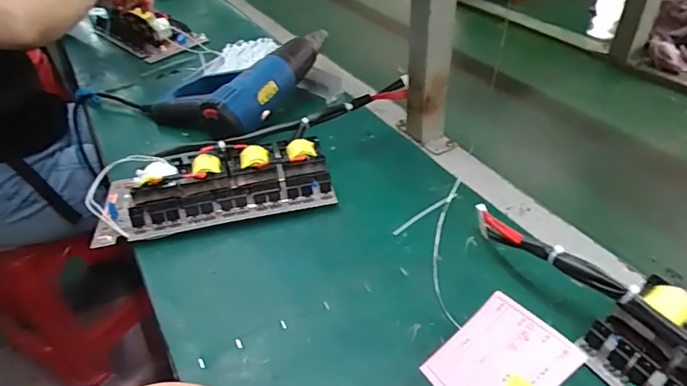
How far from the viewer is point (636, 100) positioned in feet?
2.48

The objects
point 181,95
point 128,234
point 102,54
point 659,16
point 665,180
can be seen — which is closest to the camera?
point 128,234

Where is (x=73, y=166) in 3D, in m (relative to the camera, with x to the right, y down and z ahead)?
(-0.532, -0.052, 0.941)

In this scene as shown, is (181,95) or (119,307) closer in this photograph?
(181,95)

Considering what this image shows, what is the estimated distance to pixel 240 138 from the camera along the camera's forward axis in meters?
0.60

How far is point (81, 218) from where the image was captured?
942 millimetres

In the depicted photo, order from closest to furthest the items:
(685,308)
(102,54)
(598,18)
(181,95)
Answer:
(685,308)
(181,95)
(102,54)
(598,18)

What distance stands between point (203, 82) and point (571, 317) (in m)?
0.61

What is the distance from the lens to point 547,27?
38.79 inches

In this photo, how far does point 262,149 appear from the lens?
0.60m

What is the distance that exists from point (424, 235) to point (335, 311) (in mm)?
140

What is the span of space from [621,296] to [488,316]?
12.2 cm

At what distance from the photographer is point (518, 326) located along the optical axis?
0.34 m

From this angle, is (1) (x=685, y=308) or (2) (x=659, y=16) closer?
(1) (x=685, y=308)

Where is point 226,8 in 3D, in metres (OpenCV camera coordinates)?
(-0.266, -0.421, 1.090)

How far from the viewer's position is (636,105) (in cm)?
74.4

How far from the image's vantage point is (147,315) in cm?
122.5

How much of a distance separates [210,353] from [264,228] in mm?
168

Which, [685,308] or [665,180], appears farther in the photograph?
[665,180]

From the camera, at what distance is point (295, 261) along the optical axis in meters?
0.53

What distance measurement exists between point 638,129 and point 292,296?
1.835 ft

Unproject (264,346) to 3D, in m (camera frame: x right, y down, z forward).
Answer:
(-0.074, 0.144, 0.449)

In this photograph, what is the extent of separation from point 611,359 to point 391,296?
20.0 centimetres
